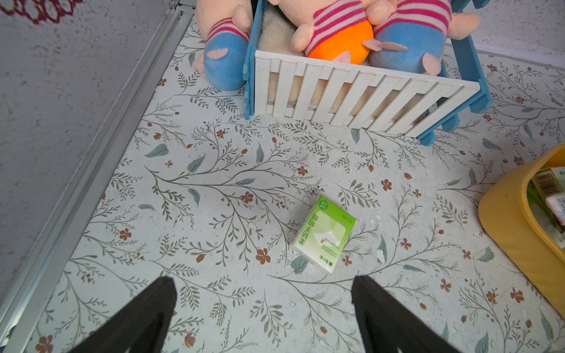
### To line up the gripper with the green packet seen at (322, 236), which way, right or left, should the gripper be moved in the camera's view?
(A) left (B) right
B

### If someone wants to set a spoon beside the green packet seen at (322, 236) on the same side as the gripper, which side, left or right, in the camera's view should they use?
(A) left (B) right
A

